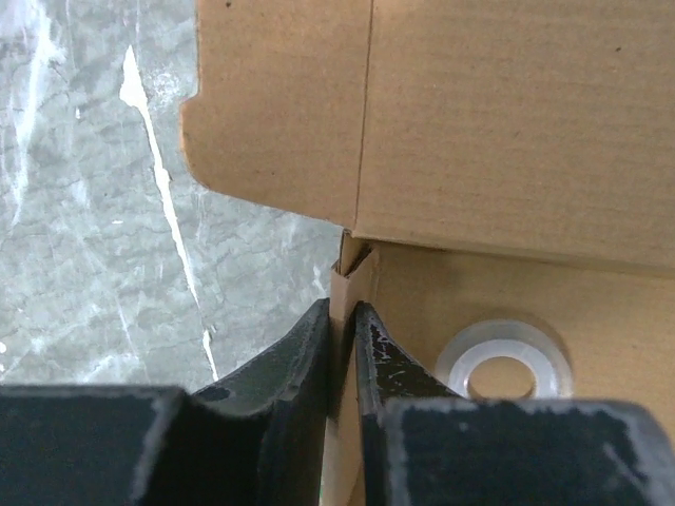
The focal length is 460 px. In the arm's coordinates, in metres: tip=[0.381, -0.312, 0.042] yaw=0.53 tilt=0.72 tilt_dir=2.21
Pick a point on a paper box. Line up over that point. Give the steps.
Paper box: at (550, 148)
Going straight down, the gripper lands at: (355, 289)
Offset right in the image ≈ 0.051 m
Offset up in the image ≈ 0.050 m
Image right, in the arm's axes = (cos(yaw), sin(yaw)) = (cos(0.53), sin(0.53)) = (0.863, 0.506)
Image up, in the arm's axes = (-sin(yaw), cos(yaw)) = (-0.506, 0.863)
Move = offset right × image right + offset up × image up = 0.051 × (0.863, 0.506) + 0.050 × (-0.506, 0.863) = (0.019, 0.069) m
Target = tip + move = (0.381, -0.312) + (0.019, 0.069) = (0.400, -0.243) m
Distance to move = √(0.019² + 0.069²) = 0.072 m
Already lined up (within 0.02 m)? 0.072 ≥ 0.02, so no
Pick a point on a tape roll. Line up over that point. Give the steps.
Tape roll: at (494, 337)
Going straight down, the gripper lands at: (355, 289)
Offset right in the image ≈ 0.052 m
Offset up in the image ≈ -0.016 m
Image right, in the arm's axes = (cos(yaw), sin(yaw)) = (cos(0.53), sin(0.53)) = (0.863, 0.506)
Image up, in the arm's axes = (-sin(yaw), cos(yaw)) = (-0.506, 0.863)
Move = offset right × image right + offset up × image up = 0.052 × (0.863, 0.506) + (-0.016) × (-0.506, 0.863) = (0.053, 0.013) m
Target = tip + move = (0.381, -0.312) + (0.053, 0.013) = (0.434, -0.299) m
Distance to move = √(0.053² + 0.013²) = 0.055 m
Already lined up (within 0.02 m)? 0.055 ≥ 0.02, so no
